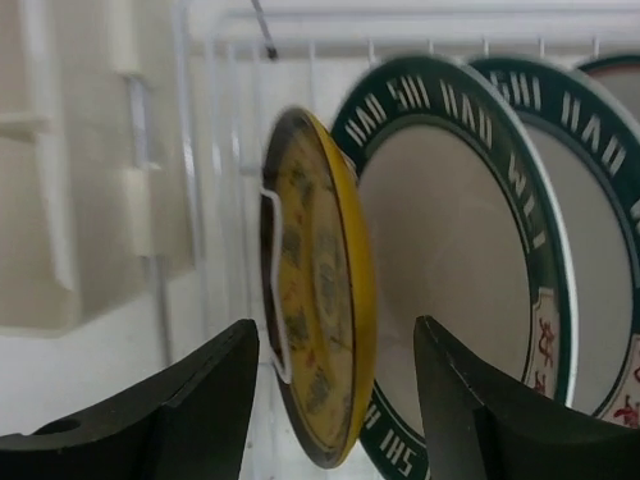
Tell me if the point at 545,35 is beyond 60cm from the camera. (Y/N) N
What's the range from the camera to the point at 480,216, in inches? 6.4in
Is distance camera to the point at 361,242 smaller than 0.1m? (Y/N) N
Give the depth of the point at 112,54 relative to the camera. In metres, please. 0.165m
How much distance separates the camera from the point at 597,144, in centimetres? 15.1cm
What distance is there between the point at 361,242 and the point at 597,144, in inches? 3.1in
